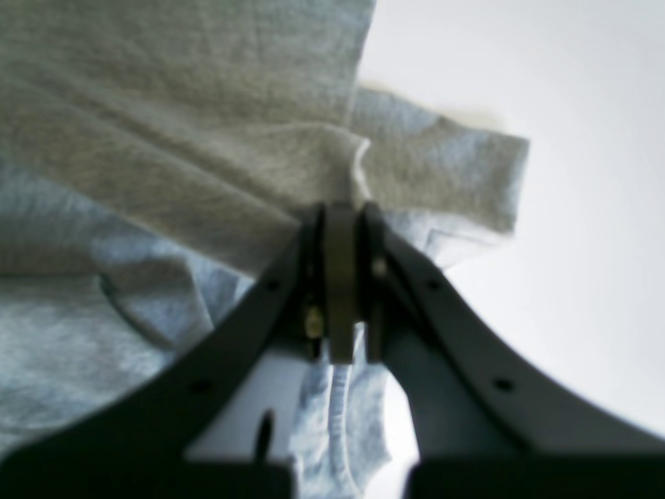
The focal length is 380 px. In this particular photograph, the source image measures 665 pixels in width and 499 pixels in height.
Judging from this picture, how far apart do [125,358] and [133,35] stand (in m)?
0.128

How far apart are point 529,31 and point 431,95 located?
0.213 ft

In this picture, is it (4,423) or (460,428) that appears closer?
(460,428)

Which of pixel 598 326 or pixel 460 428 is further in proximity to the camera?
pixel 598 326

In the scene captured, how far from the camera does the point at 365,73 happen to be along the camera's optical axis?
0.178 m

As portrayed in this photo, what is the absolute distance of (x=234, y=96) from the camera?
158mm

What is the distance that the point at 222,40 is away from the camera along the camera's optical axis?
6.44 inches

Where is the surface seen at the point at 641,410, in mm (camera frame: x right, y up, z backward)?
(192, -100, -223)

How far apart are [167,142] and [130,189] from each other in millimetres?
23

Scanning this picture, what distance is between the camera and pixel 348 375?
0.199 metres

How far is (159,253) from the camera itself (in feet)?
0.511

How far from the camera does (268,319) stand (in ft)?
0.243

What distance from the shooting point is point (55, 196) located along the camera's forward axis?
0.528 feet

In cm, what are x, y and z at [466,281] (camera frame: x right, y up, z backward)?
(7.3, -1.7, -20.4)

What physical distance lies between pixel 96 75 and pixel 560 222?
0.230m

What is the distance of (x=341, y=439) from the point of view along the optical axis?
7.95 inches

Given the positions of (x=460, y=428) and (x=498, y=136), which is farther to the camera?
(x=498, y=136)
